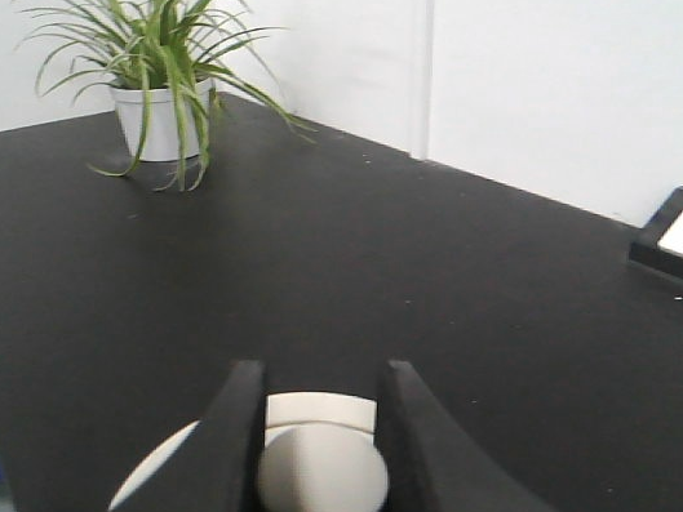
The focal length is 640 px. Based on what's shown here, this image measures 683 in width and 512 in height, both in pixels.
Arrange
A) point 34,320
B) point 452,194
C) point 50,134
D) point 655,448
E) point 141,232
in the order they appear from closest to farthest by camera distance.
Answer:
point 655,448, point 34,320, point 141,232, point 452,194, point 50,134

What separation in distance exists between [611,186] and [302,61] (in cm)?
71.7

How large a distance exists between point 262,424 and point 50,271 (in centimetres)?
75.1

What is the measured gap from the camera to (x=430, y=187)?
38.83 inches

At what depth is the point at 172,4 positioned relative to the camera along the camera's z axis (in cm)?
99.9

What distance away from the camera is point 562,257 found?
0.765 metres

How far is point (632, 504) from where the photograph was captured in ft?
1.456

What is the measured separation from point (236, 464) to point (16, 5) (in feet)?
4.801

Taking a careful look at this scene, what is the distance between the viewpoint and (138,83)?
3.640 feet

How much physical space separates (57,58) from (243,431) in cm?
148.0

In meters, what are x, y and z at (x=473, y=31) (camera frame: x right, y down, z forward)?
(0.193, -0.332, 0.949)

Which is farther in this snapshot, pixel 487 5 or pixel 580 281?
pixel 487 5

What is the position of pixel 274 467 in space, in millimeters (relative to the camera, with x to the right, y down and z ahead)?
(-10, 33, 99)

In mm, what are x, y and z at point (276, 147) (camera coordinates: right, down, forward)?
(-122, -205, 1199)

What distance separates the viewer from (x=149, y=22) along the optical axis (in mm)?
1018

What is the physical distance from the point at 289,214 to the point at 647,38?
0.491 m

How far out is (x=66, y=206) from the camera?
0.960 meters

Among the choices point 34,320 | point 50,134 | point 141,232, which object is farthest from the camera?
point 50,134

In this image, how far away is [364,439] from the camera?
0.354 feet

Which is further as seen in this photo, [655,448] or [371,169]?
[371,169]

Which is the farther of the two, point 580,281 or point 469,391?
point 580,281

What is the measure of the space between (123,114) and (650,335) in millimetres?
900

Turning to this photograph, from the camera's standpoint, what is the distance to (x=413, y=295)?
0.696 metres
